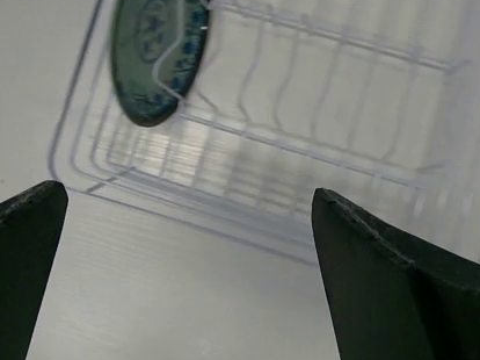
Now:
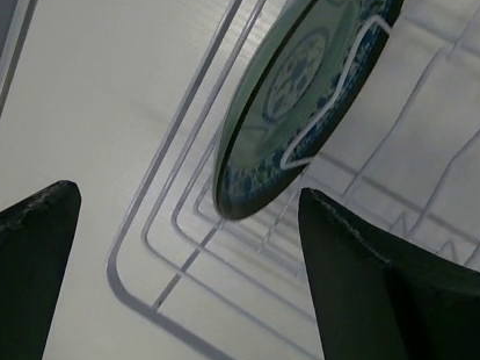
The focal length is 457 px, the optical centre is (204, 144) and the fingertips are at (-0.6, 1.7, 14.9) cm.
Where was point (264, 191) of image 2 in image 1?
[158, 113]
